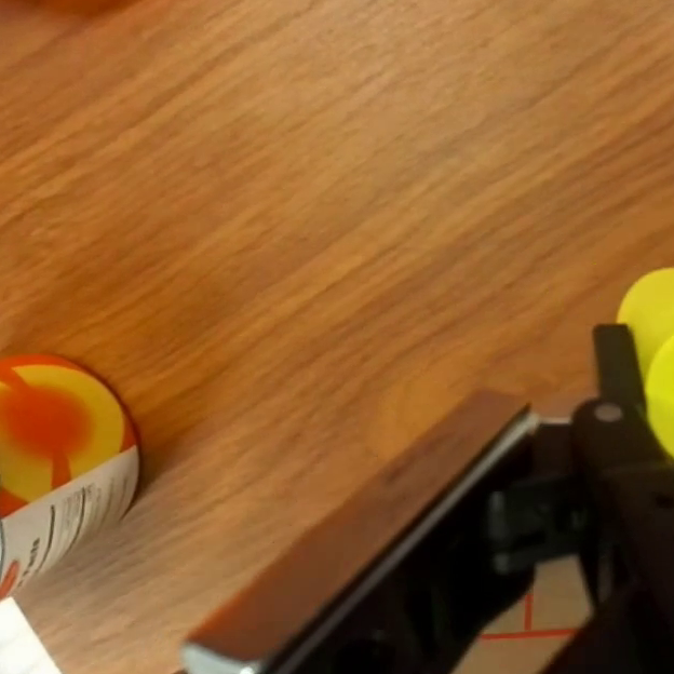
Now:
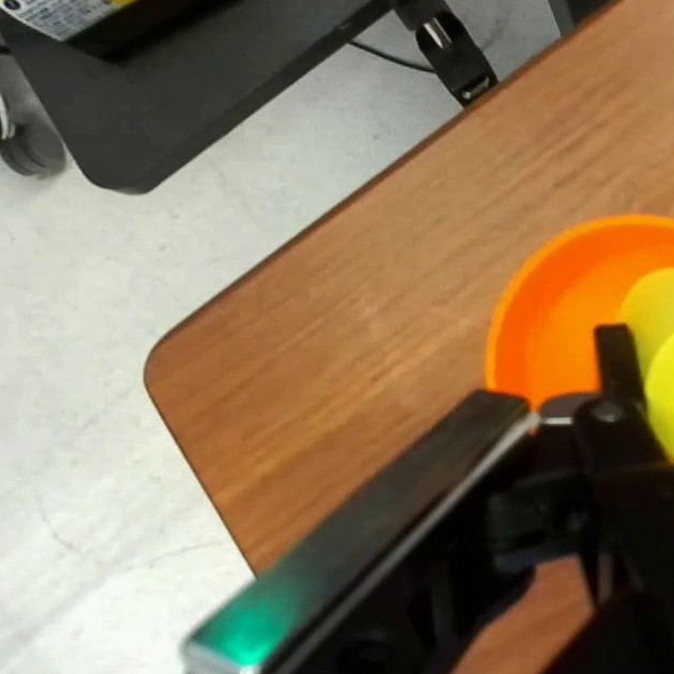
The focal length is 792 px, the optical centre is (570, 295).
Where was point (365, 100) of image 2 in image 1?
out of view
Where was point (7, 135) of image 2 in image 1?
out of view
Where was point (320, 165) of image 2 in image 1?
out of view
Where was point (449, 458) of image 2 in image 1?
on the gripper
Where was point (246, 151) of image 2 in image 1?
out of view
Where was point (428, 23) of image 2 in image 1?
out of view
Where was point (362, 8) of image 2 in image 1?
out of view
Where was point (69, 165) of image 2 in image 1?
out of view
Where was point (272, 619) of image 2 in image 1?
on the gripper
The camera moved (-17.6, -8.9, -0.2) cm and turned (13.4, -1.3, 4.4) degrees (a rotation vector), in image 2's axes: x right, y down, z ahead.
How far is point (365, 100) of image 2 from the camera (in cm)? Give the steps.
Same point in image 1: out of view, so can't triangulate
Depth by eye ≈ 105.0 cm
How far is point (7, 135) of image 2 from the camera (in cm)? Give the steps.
Same point in image 1: out of view, so can't triangulate
Depth by eye ≈ 106.8 cm
